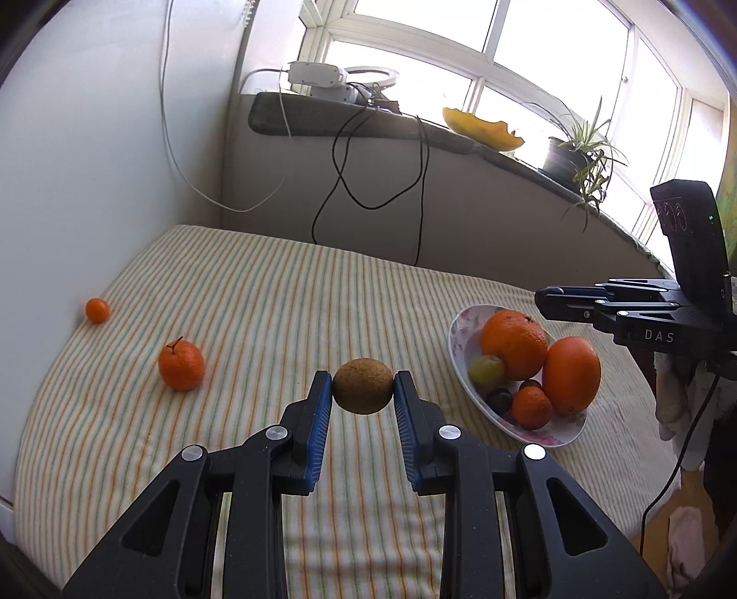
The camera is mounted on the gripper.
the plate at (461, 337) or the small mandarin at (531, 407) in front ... The small mandarin
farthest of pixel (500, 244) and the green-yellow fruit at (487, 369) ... Pixel (500, 244)
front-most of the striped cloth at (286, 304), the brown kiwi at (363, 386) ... The brown kiwi
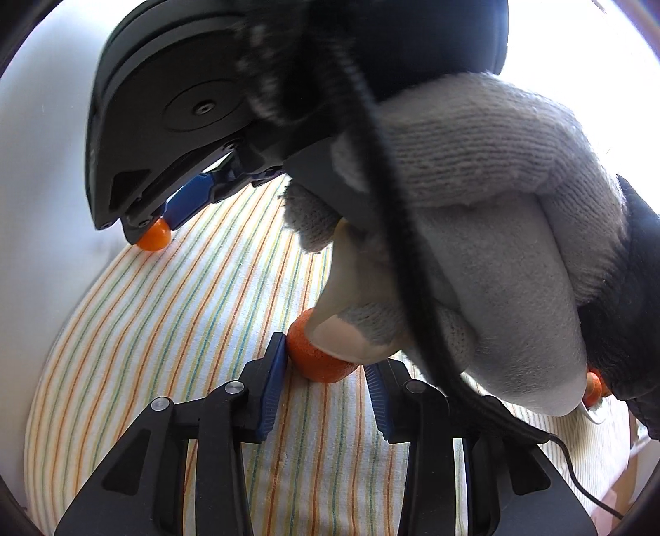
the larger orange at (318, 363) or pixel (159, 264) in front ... The larger orange at (318, 363)
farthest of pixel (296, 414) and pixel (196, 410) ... Pixel (296, 414)
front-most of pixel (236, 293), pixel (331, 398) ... Pixel (331, 398)
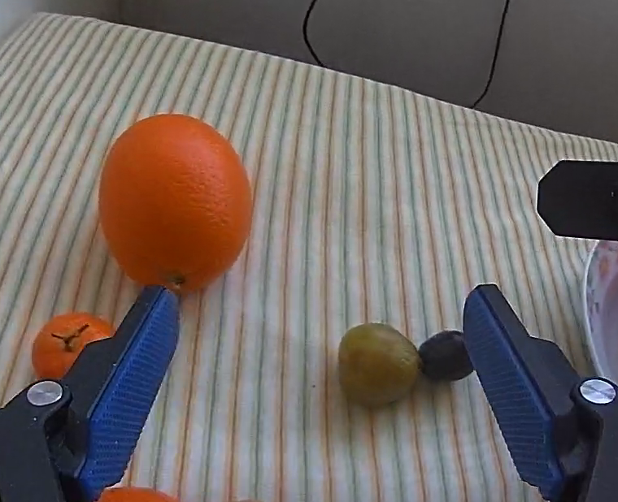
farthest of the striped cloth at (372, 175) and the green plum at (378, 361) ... The striped cloth
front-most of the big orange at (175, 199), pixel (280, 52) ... The big orange at (175, 199)
